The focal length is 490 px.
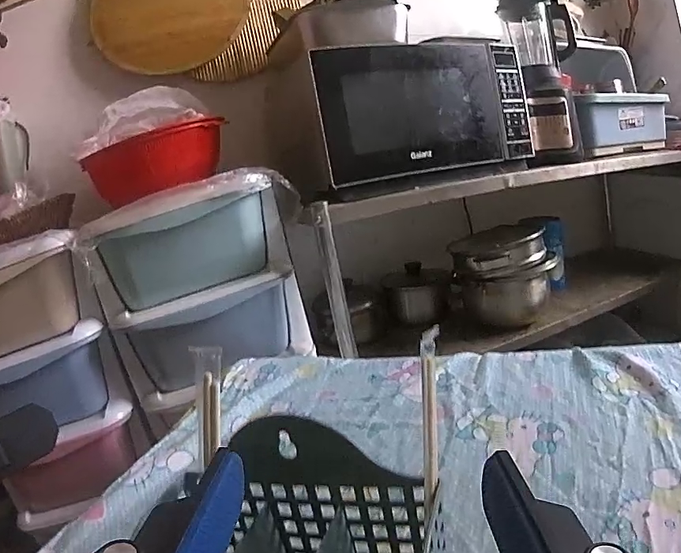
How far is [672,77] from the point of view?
134.1 cm

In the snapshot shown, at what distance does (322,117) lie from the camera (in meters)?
0.808

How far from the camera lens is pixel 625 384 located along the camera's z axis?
47.7cm

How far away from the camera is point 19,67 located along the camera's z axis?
0.887 metres

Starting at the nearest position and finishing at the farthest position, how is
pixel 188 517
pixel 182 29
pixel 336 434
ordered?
1. pixel 188 517
2. pixel 336 434
3. pixel 182 29

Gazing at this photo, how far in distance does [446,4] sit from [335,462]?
1376 millimetres

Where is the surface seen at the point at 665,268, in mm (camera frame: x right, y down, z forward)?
(980, -56, 1237)

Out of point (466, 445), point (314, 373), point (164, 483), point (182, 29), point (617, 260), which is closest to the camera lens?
point (466, 445)

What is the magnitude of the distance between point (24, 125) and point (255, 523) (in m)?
1.083

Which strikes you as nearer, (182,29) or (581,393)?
(581,393)

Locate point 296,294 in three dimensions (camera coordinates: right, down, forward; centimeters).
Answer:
(-8.1, 3.2, 90.1)

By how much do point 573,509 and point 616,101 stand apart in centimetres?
115.3

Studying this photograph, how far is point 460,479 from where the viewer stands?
15.62 inches

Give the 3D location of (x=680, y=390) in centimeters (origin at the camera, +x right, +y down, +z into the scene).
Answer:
(37.5, 11.4, 42.9)

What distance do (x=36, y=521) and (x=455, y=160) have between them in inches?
43.38

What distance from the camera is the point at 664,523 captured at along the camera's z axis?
273mm

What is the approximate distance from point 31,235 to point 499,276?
91.7 cm

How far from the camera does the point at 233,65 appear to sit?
41.48 inches

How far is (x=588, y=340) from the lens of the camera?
116.0 centimetres

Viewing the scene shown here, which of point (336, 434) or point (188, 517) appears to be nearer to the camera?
point (188, 517)

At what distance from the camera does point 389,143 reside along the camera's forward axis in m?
0.861

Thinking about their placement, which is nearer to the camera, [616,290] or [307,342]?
[307,342]

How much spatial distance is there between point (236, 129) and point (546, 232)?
30.98 inches
